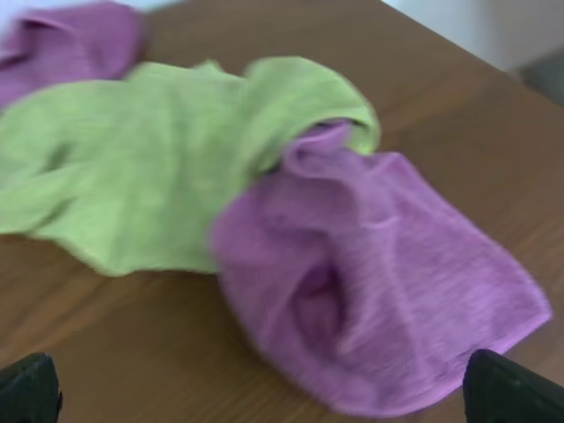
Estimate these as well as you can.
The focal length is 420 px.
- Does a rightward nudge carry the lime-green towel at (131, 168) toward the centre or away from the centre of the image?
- toward the centre
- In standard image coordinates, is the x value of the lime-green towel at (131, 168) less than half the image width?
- yes
